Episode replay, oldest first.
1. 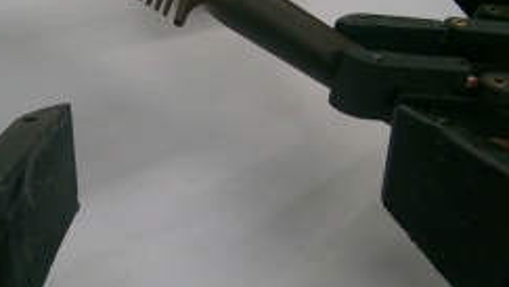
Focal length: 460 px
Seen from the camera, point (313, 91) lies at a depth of 30.9 cm.
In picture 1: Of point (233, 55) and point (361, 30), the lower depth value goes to point (361, 30).
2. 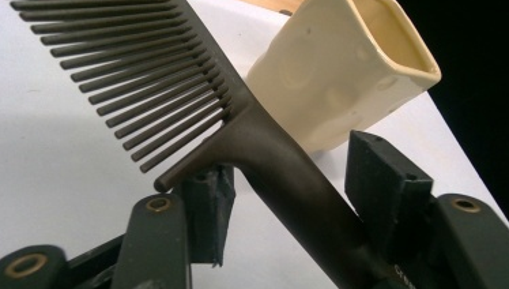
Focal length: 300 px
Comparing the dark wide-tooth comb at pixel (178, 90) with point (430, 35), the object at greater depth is point (430, 35).
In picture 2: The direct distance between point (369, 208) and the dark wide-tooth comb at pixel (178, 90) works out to 6.7 cm.
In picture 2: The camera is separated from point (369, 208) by 8.7 cm.
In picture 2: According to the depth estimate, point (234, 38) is 27.9 cm from the camera.
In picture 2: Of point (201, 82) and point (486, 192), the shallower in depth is point (201, 82).
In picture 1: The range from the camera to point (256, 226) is 22.9 cm.
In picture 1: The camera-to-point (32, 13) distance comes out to 20.7 cm.
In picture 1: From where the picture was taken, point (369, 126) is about 32.7 cm away.
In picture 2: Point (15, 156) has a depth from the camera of 14.4 cm.
